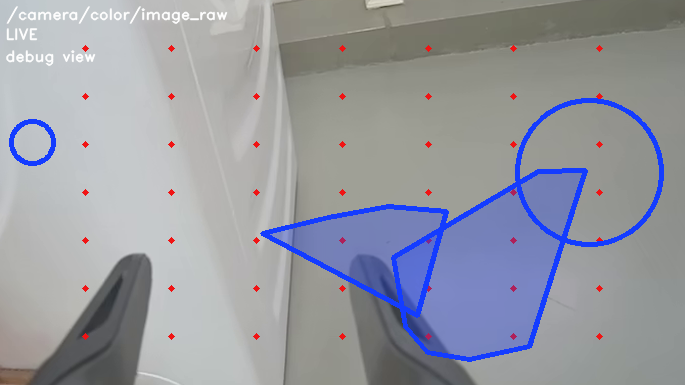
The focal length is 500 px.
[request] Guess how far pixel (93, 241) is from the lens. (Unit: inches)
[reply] The depth is 10.7 inches.
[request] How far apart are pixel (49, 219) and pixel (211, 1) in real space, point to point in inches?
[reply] That's roughly 6.8 inches.
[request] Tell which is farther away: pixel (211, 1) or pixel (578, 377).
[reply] It's pixel (578, 377).
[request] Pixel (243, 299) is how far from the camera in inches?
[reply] About 13.2 inches from the camera.
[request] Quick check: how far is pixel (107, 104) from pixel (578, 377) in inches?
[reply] That's roughly 17.7 inches.
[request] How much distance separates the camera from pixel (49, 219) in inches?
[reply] Estimated at 10.2 inches.
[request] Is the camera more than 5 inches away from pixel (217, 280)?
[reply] yes
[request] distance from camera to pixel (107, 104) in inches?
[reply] 8.7 inches, roughly.
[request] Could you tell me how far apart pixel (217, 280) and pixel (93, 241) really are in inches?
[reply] About 3.0 inches apart.
